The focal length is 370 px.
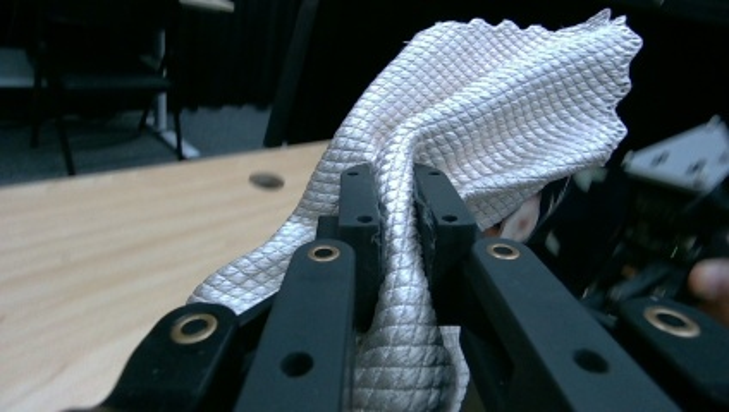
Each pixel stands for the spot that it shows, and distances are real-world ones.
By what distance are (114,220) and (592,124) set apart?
41.6 centimetres

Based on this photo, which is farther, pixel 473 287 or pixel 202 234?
pixel 202 234

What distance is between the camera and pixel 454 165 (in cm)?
12.0

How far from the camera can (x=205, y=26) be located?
6.626 feet

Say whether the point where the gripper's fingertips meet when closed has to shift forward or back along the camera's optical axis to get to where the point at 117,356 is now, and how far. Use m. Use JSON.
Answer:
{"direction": "forward", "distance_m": 0.149}

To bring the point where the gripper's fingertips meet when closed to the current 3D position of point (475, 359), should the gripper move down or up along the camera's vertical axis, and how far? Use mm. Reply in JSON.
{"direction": "down", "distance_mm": 34}

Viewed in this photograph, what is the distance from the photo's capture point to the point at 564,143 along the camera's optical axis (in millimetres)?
125

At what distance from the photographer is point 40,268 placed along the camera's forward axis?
0.990ft

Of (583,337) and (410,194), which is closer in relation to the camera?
(583,337)

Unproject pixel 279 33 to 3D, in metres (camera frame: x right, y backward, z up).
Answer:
(-0.545, -2.384, 1.111)

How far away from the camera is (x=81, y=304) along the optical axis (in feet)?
0.929

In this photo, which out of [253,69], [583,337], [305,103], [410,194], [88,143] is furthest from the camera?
[253,69]

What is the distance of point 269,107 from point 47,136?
1323 mm

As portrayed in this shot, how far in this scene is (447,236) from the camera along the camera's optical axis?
79mm

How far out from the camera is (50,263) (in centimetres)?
30.8

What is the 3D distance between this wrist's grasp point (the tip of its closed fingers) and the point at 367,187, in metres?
0.013

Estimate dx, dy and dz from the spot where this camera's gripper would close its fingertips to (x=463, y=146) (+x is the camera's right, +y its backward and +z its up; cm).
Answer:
(2.7, -1.0, 1.4)

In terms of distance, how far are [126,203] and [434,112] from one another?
40.2cm

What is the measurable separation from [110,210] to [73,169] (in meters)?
1.297

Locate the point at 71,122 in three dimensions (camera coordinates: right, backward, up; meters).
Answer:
(-1.412, -1.782, 0.404)

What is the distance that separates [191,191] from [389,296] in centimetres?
43.2

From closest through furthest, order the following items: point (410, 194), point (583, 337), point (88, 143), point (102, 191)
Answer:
point (583, 337) → point (410, 194) → point (102, 191) → point (88, 143)

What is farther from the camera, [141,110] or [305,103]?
[141,110]

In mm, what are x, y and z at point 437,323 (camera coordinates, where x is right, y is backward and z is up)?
(16, -83, -26)

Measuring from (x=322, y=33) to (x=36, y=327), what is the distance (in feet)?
4.295

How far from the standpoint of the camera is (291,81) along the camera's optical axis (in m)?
1.466

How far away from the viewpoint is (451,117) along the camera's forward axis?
0.115 meters
